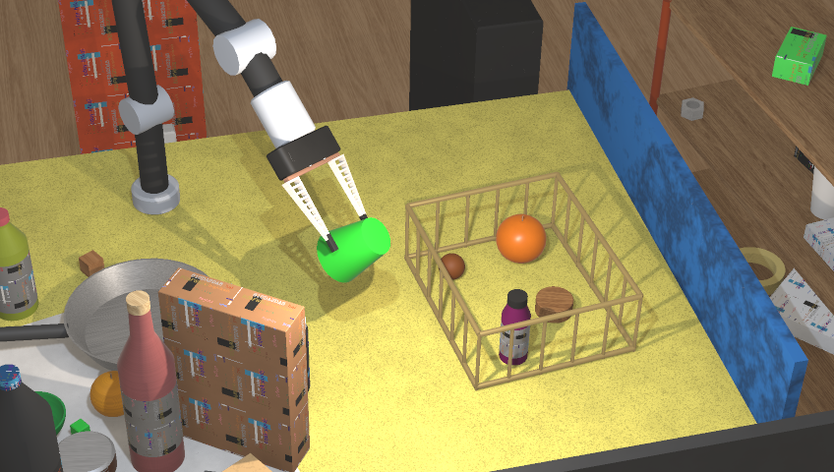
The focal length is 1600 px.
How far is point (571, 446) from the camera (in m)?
2.283
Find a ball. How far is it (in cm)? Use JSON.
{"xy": [453, 265], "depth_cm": 252.8}
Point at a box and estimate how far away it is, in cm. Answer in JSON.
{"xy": [238, 368], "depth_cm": 214.2}
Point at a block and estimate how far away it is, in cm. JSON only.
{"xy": [90, 263], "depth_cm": 253.1}
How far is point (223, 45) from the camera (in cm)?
222.4
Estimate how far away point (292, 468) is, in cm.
222.6
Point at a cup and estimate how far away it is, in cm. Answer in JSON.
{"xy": [353, 249], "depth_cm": 222.0}
